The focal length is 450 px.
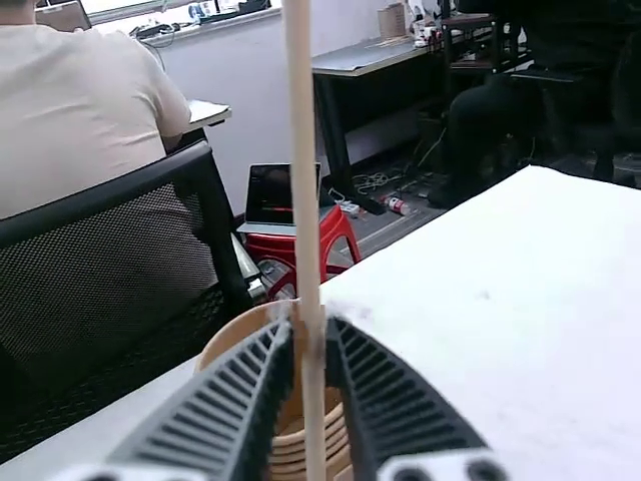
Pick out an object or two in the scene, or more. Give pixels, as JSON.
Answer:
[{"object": "wooden chopstick", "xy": [301, 150]}]

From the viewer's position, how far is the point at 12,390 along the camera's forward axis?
62.8 centimetres

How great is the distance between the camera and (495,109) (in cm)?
186.8

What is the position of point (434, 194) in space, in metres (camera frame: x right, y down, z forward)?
(0.596, -0.245, 2.392)

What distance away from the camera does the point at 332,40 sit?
247.7 centimetres

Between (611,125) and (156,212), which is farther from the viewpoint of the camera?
(611,125)

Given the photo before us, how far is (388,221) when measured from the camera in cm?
237.1

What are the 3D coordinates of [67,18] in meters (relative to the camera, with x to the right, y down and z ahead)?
(-1.007, -0.883, 1.794)

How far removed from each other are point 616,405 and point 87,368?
660 millimetres

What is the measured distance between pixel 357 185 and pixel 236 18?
1.08 metres

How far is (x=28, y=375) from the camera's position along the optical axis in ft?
2.05

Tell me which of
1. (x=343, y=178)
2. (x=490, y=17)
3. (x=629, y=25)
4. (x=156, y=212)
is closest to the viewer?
(x=156, y=212)

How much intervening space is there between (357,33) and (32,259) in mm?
2396

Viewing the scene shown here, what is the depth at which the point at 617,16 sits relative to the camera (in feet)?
4.50

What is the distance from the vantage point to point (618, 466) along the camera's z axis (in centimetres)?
30.7

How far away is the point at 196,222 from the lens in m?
0.64

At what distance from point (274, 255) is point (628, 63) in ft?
4.16

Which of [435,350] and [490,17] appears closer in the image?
[435,350]
